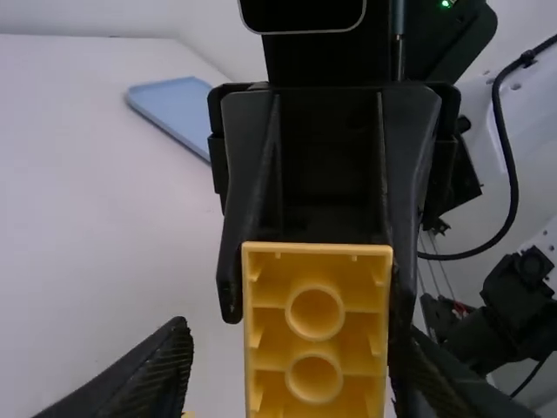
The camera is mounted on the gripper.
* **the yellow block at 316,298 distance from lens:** 7.8 centimeters
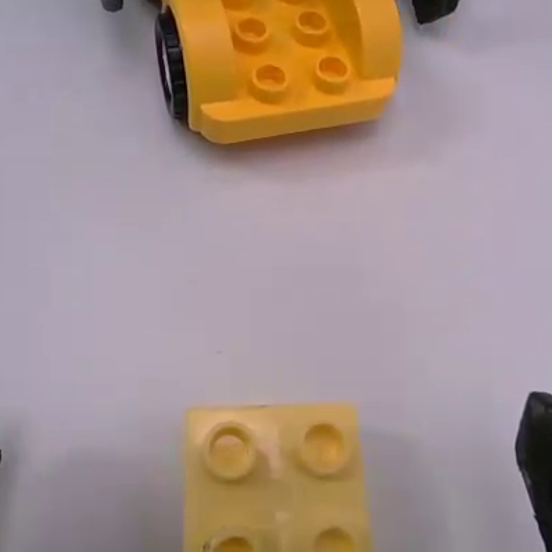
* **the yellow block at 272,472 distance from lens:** 9.4 centimeters
